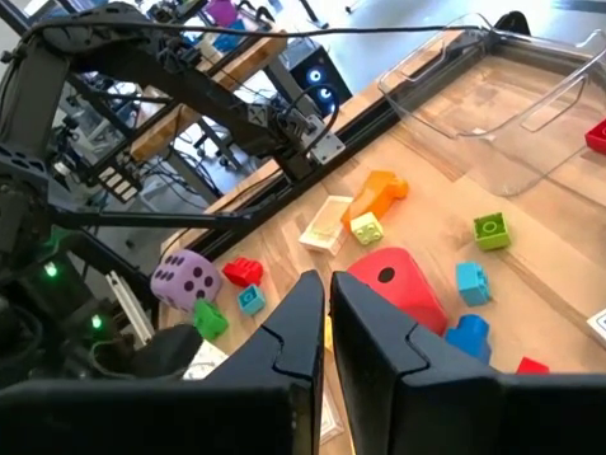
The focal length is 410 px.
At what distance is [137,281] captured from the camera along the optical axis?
0.720 m

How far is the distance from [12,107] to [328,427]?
0.410 metres

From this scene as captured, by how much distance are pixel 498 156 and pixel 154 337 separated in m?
0.390

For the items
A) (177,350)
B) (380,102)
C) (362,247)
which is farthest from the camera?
(380,102)

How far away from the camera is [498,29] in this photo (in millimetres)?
653

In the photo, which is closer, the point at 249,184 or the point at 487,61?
the point at 487,61

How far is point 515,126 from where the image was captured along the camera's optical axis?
0.417 metres

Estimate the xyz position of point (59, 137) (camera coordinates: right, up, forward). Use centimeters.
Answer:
(-100.5, 36.9, 167.2)

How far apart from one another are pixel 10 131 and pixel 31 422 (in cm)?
39.5

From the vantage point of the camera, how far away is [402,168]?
61.9cm

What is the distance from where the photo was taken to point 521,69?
0.612 meters

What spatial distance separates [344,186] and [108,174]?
1.424 metres

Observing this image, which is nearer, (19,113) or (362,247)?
(19,113)

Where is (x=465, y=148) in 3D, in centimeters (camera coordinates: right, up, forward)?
(19.3, 9.4, 49.3)

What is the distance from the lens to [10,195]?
1.015 feet

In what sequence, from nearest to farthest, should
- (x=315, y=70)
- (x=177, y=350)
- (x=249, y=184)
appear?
(x=177, y=350), (x=249, y=184), (x=315, y=70)

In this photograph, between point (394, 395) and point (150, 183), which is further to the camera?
point (150, 183)

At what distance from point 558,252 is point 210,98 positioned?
44.7 cm

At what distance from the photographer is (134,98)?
1.761 metres

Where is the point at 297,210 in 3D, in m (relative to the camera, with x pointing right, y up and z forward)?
(-0.009, 0.029, 0.705)

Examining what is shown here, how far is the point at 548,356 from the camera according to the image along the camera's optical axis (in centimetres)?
35.1

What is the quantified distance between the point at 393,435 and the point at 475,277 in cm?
37.1

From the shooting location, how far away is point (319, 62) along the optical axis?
7.602ft
